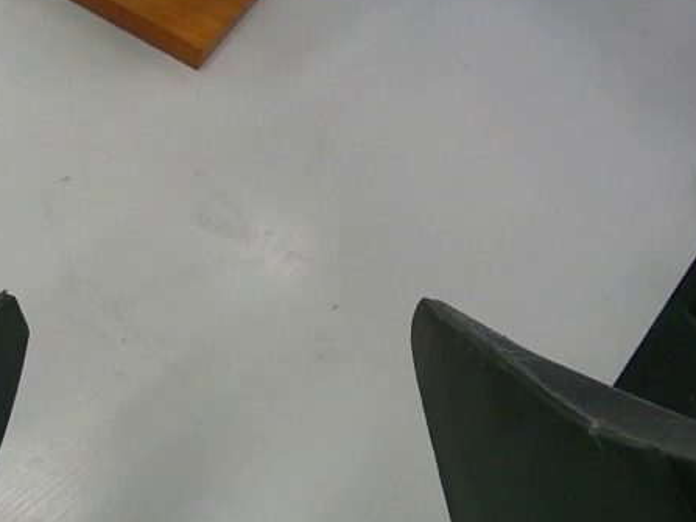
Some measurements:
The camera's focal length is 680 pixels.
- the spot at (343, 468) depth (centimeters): 34.9
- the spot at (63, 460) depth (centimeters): 30.1
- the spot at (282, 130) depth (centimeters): 43.5
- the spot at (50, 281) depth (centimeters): 33.6
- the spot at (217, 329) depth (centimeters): 35.8
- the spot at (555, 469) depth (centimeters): 8.6
